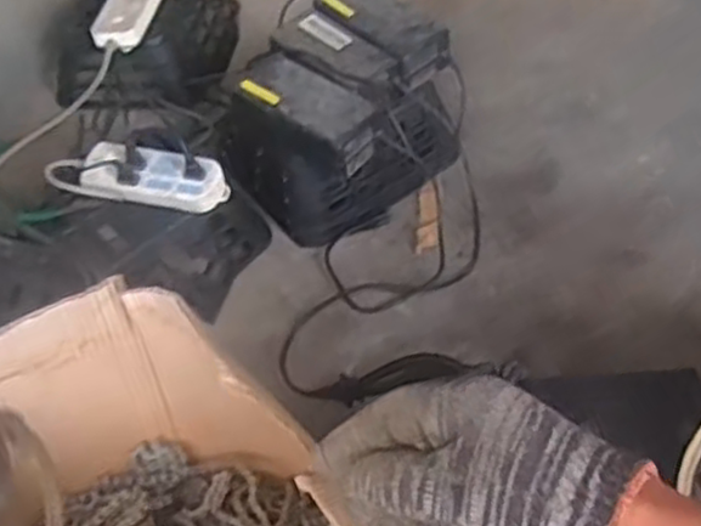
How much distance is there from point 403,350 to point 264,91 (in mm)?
381

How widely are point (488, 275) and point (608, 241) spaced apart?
0.601 feet

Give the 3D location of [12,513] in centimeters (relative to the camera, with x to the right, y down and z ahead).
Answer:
(-31.7, 23.9, 81.5)

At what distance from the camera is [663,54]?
50.90 inches

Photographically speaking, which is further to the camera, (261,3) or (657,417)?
(261,3)

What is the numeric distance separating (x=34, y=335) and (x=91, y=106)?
0.622m

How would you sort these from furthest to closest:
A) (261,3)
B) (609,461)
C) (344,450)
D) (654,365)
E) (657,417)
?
(261,3)
(654,365)
(657,417)
(344,450)
(609,461)

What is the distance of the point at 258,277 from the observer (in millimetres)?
1230

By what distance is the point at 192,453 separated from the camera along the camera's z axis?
0.920 meters

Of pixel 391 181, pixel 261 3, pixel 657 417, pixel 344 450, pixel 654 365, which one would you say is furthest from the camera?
pixel 261 3

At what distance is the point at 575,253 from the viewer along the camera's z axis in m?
1.175

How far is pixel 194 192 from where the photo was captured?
111.8 cm

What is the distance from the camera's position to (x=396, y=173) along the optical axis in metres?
1.204

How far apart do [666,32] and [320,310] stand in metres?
0.692

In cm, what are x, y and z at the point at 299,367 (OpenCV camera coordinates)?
(-6.4, 13.8, 110.2)

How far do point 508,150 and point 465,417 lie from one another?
112.5 cm

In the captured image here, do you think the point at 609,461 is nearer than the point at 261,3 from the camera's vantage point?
Yes

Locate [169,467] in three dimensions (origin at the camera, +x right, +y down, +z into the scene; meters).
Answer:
(-0.188, 0.216, 0.891)

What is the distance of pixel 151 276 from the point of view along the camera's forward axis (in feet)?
3.771

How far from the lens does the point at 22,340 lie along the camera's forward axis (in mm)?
764

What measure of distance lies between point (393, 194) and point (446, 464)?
88.5 cm

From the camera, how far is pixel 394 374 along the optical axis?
101.7 centimetres
